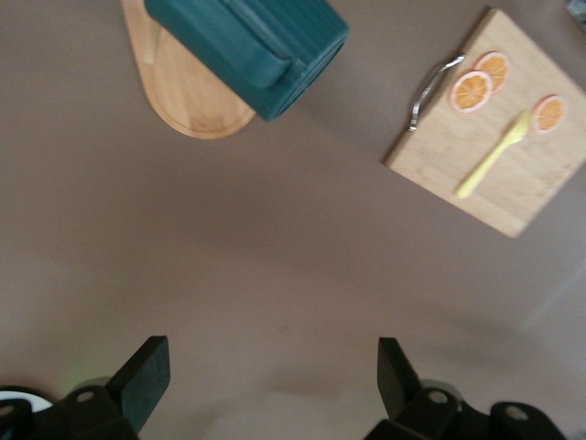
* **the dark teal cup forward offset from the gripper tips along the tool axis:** 28mm
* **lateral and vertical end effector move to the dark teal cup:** 4mm to the left / 149mm up
